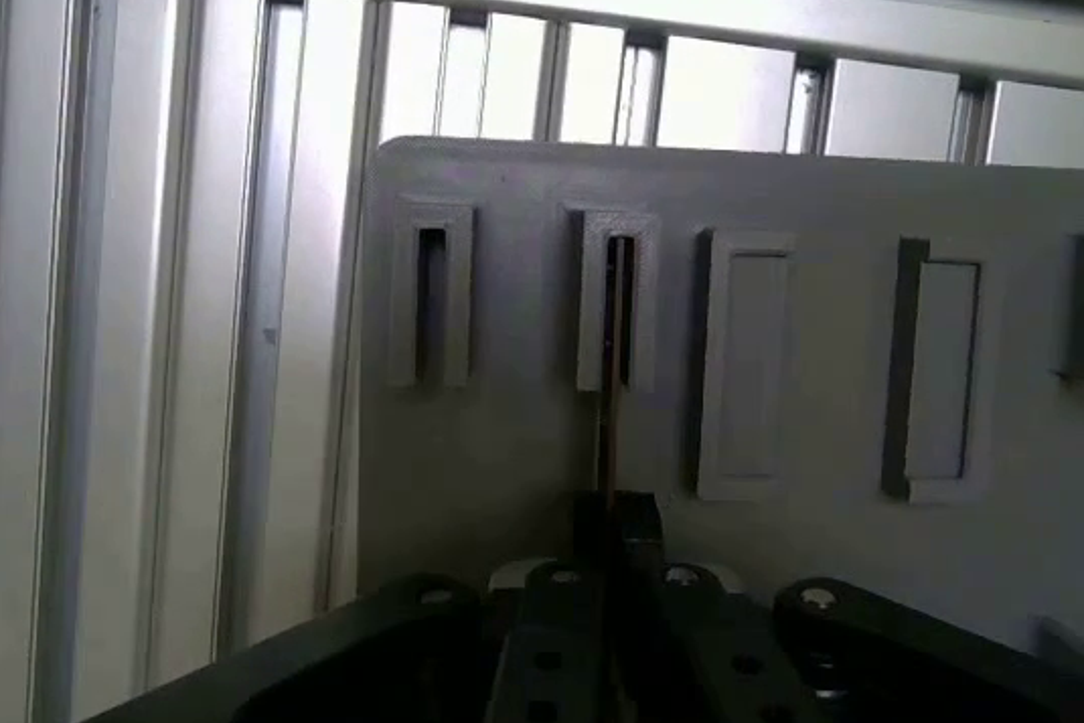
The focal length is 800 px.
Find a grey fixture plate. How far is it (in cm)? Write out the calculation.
Pixel: (1052, 513)
Endpoints: (766, 595), (789, 156)
Apparent span = sqrt((789 - 766)^2 + (595 - 156)^2) = 440 px
True span: about 9.8 cm
Depth = focal length * true span / apparent span = 800 * 9.8 / 440 = 17.8 cm
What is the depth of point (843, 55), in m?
0.181
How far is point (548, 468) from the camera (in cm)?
17.2
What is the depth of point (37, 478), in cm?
17.7
